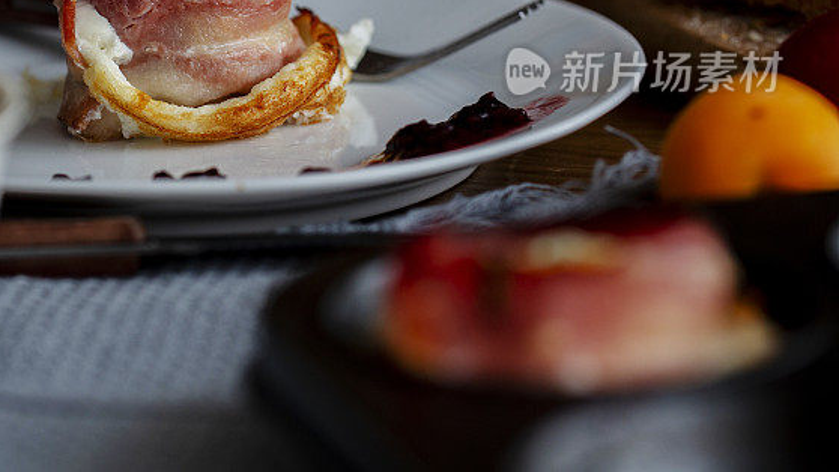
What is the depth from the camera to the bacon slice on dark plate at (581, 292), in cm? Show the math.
Edge pixels: (382, 338), (755, 304)
Actual size across the view ≈ 7.6 cm
Apparent size = √((755 − 382)² + (338 − 304)²) = 375 px
Focal length ≈ 2630 px
Distance from the camera = focal length × actual size ÷ apparent size = 2630 × 7.6 ÷ 375 = 53.3 cm
